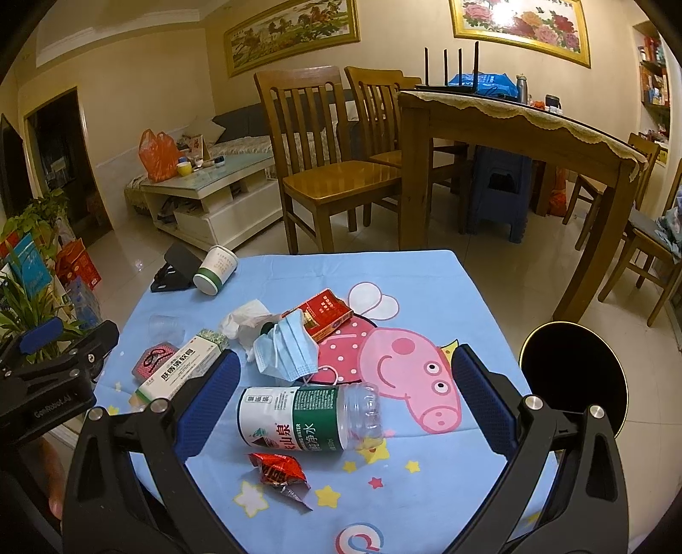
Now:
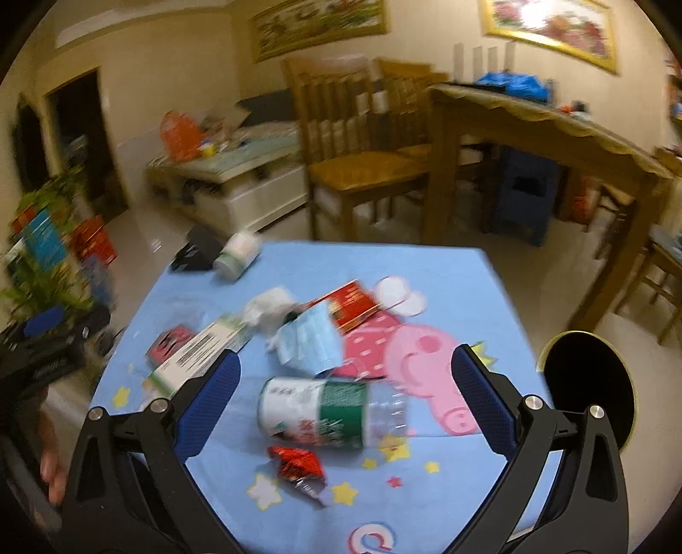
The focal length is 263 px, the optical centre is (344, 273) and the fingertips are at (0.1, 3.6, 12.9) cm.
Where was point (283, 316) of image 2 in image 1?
[260, 327]
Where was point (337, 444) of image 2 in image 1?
[315, 448]
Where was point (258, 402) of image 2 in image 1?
[237, 411]
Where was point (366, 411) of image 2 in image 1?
[342, 414]
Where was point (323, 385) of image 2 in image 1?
[296, 391]
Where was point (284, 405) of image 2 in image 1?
[261, 413]
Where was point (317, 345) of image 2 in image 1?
[293, 353]
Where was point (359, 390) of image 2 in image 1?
[330, 394]
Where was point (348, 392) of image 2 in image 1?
[320, 396]
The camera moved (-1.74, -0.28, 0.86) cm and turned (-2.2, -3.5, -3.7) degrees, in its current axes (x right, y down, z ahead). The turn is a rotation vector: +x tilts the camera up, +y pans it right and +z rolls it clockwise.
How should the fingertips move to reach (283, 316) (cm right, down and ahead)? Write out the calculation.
Match in image 1: (260, 327)
Lens distortion: small
Without the rotation = (260, 327) rotated by (2.2, 3.5, 3.7) degrees = (275, 311)
Parallax in x = 275 − 283 = -8 px, too small to triangulate
Estimated depth ≈ 32.9 cm
Right of the camera ≈ -7.8 cm
Down from the camera ≈ 5.5 cm
From the fingertips = (right, down, depth) − fingertips = (-7.8, 5.5, 32.9) − (0.1, 3.6, 12.9) = (-7.9, 1.9, 20.0) cm
Between the fingers? no
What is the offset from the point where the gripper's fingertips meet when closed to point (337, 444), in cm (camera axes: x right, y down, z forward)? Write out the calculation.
Match in image 1: (315, 448)
Lens distortion: too large to triangulate
Estimated depth ≈ 19.1 cm
Right of the camera ≈ -0.6 cm
Down from the camera ≈ 14.7 cm
From the fingertips = (right, down, depth) − fingertips = (-0.6, 14.7, 19.1) − (0.1, 3.6, 12.9) = (-0.7, 11.1, 6.2) cm
Between the fingers? no
